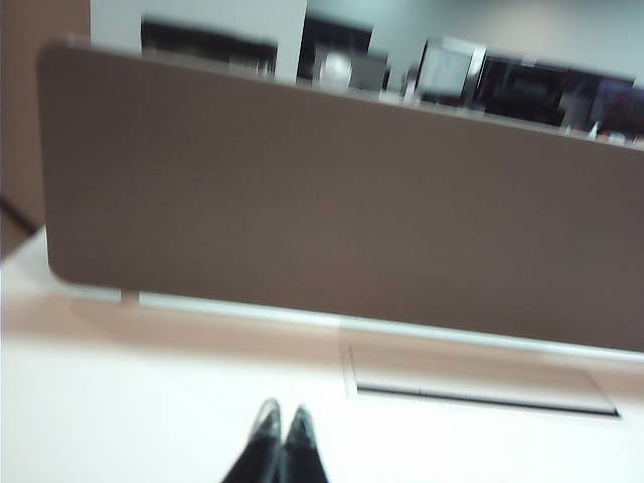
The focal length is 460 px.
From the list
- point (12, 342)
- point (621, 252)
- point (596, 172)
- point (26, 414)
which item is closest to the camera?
point (26, 414)

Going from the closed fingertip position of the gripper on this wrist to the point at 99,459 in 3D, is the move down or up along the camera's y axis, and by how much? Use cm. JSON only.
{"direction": "down", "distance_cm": 16.3}

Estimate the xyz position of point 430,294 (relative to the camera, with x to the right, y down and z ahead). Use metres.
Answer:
(0.144, 0.075, 0.663)

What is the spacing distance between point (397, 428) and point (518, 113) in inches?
101.93

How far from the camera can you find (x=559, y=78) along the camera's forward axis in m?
2.640

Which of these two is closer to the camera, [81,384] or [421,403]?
[81,384]

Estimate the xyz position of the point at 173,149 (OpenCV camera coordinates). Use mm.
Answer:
(-185, -110, 541)

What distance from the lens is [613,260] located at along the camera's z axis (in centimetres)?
64.9

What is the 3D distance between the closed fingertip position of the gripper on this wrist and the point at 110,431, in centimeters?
44.2

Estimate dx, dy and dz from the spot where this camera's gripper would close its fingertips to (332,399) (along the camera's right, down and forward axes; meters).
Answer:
(0.012, 0.151, 0.456)

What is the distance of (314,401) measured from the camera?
542 mm

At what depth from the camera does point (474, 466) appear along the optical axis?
1.635 feet

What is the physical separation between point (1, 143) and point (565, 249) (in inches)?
69.77

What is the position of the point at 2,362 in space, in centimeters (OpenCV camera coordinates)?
(-36.5, 13.4, 50.9)

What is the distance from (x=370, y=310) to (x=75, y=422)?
38.7 centimetres

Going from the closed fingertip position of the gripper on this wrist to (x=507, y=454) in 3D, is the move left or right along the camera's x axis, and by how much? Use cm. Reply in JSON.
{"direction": "right", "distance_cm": 21.1}

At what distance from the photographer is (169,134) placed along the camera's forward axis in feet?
1.746

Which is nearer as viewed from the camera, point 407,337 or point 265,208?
point 265,208

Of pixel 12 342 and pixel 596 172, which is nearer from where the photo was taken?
pixel 12 342

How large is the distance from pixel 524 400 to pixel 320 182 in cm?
40.0

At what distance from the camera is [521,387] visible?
64.2cm

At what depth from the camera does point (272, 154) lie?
0.549 meters

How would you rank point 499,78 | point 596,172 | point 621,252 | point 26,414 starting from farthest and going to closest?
point 499,78 > point 621,252 > point 596,172 > point 26,414

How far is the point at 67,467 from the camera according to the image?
1.347ft

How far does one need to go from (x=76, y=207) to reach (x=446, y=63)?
2190 mm

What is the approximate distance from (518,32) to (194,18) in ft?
8.633

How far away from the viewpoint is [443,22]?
3563 mm
